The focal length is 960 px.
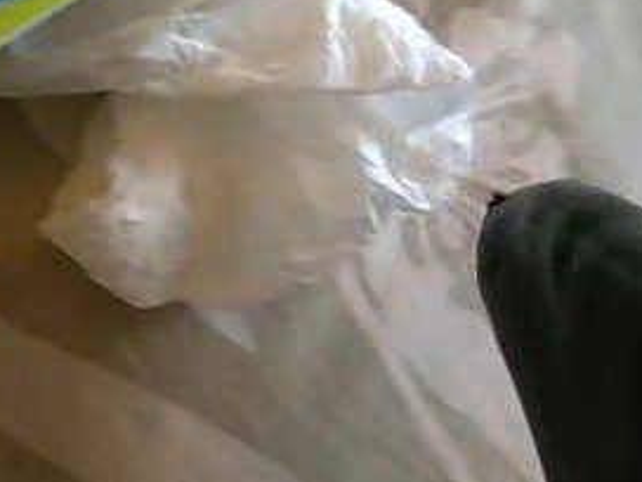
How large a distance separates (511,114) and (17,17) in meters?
0.095

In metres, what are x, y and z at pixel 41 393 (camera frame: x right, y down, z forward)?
(-0.045, 0.024, 0.146)

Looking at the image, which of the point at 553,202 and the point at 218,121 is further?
the point at 218,121

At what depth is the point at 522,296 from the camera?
0.097 metres

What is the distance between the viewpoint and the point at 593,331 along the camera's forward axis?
0.272 feet

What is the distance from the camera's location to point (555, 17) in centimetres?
17.2

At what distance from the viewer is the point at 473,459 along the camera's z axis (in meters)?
0.170

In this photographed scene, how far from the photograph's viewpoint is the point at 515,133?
0.548 ft

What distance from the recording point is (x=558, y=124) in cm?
17.1

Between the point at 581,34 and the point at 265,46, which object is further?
the point at 581,34

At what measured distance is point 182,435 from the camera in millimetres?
151

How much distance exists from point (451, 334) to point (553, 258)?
76 mm

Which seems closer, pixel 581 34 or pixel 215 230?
pixel 215 230

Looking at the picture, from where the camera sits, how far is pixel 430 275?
0.532 feet

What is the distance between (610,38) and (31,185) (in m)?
0.105

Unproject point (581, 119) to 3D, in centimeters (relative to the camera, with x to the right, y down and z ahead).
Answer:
(4.5, -2.1, 17.3)

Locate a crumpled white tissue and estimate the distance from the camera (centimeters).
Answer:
[225,192], 13.3 centimeters
